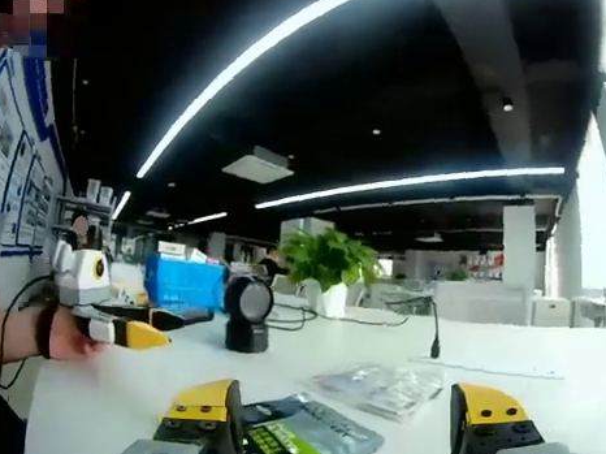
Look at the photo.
Determine the distance from the blue box at pixel (187, 280) to the potted plant at pixel (327, 268). Give it in feet. Digits only.
Answer:
1.5
So how far away from us is the point at (152, 368) in this picture (feet)? Digits only.
Answer:
1.0
Tell me whether the blue box at pixel (187, 280) is closer to the camera than the point at (141, 164). True or false?
Answer:
true
